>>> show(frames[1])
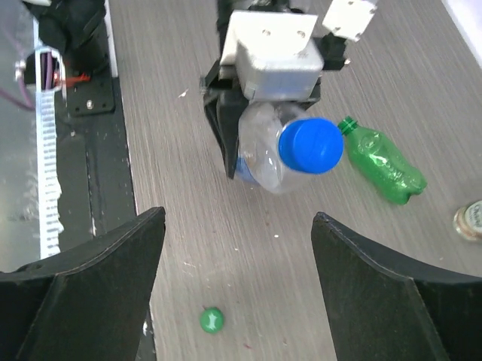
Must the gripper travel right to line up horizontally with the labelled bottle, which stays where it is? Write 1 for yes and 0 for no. 1
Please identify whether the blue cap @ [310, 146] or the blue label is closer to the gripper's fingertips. The blue cap
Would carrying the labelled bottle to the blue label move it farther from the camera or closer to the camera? Farther
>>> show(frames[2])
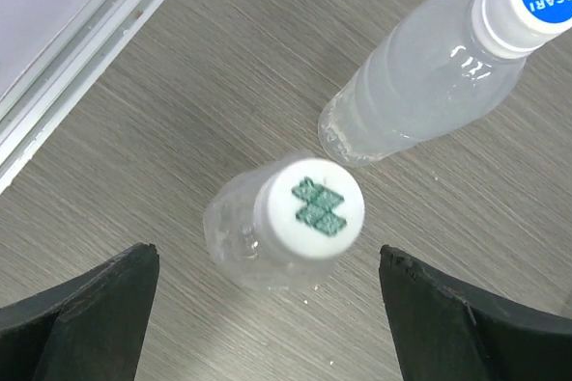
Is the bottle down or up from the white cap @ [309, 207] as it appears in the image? Up
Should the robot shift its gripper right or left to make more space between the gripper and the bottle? Left
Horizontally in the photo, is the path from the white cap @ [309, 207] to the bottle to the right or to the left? Right
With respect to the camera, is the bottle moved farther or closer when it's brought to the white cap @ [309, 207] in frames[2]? Closer
